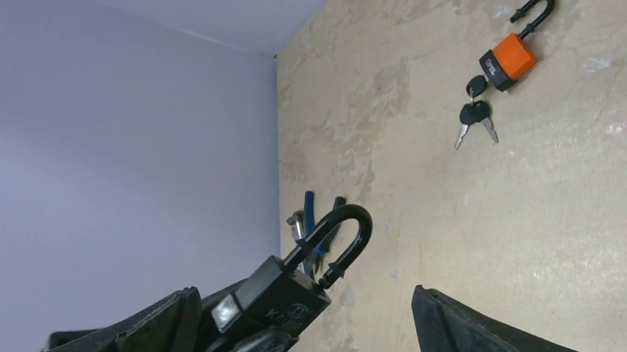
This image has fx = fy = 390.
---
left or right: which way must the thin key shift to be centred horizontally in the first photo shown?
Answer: left
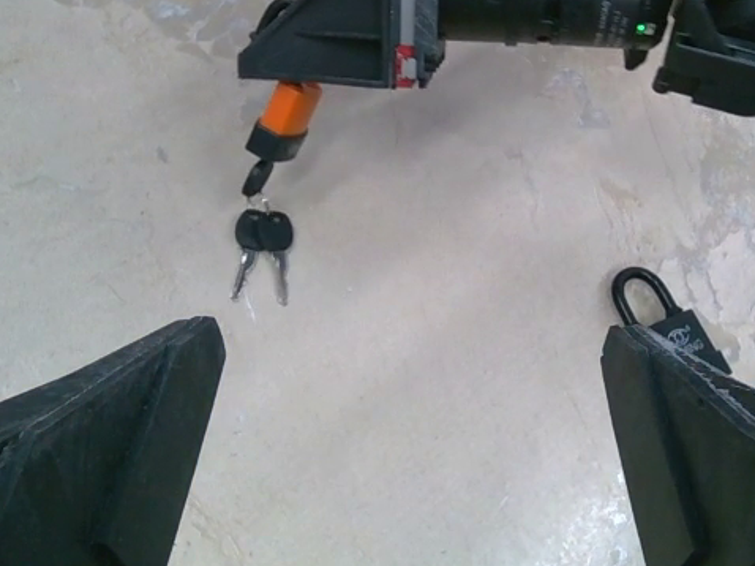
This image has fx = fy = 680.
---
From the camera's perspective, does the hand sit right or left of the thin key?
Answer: right
